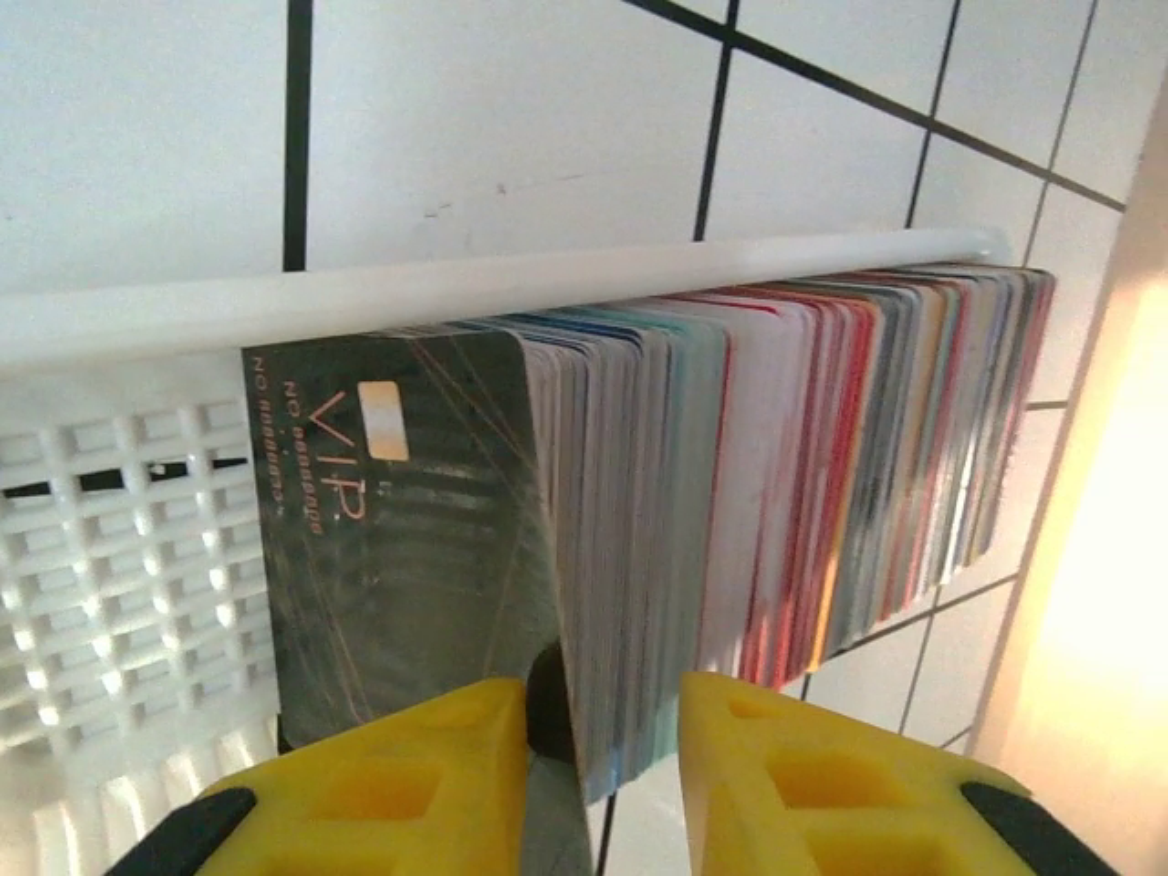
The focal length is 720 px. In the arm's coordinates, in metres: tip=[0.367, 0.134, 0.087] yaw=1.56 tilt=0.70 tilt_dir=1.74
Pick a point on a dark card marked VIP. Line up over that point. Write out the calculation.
Dark card marked VIP: pixel (384, 530)
Spot straight below the gripper: (571, 689)
Offset right in the picture ≈ -0.011 m
Offset up in the picture ≈ 0.016 m
Picture right, in the arm's axes = (cos(yaw), sin(yaw)) = (cos(1.56), sin(1.56)) = (0.011, 1.000)
Picture up, in the arm's axes = (-sin(yaw), cos(yaw)) = (-1.000, 0.011)
Move = offset right × picture right + offset up × picture up = -0.011 × (0.011, 1.000) + 0.016 × (-1.000, 0.011) = (-0.016, -0.011) m
Goal = tip + move = (0.367, 0.134) + (-0.016, -0.011) = (0.351, 0.123) m
Distance to move = √((-0.016)² + (-0.011)²) = 0.019 m
Lined up before the move (within 0.02 m)? 0.019 < 0.02, so yes
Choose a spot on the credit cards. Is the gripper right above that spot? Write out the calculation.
Credit cards: pixel (785, 475)
Spot straight below the gripper: (571, 689)
Offset right in the picture ≈ 0.062 m
Offset up in the picture ≈ 0.011 m
Picture right, in the arm's axes = (cos(yaw), sin(yaw)) = (cos(1.56), sin(1.56)) = (0.011, 1.000)
Picture up, in the arm's axes = (-sin(yaw), cos(yaw)) = (-1.000, 0.011)
Move = offset right × picture right + offset up × picture up = 0.062 × (0.011, 1.000) + 0.011 × (-1.000, 0.011) = (-0.010, 0.062) m
Goal = tip + move = (0.367, 0.134) + (-0.010, 0.062) = (0.357, 0.196) m
Distance to move = √((-0.010)² + 0.062²) = 0.063 m
Lined up (within 0.02 m)? 0.063 ≥ 0.02, so no
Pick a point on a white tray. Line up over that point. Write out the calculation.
White tray: pixel (110, 548)
Spot straight below the gripper: (571, 689)
Offset right in the picture ≈ -0.043 m
Offset up in the picture ≈ 0.009 m
Picture right, in the arm's axes = (cos(yaw), sin(yaw)) = (cos(1.56), sin(1.56)) = (0.011, 1.000)
Picture up, in the arm's axes = (-sin(yaw), cos(yaw)) = (-1.000, 0.011)
Move = offset right × picture right + offset up × picture up = -0.043 × (0.011, 1.000) + 0.009 × (-1.000, 0.011) = (-0.009, -0.043) m
Goal = tip + move = (0.367, 0.134) + (-0.009, -0.043) = (0.358, 0.091) m
Distance to move = √((-0.009)² + (-0.043)²) = 0.044 m
Lined up before the move (within 0.02 m)? 0.044 ≥ 0.02, so no
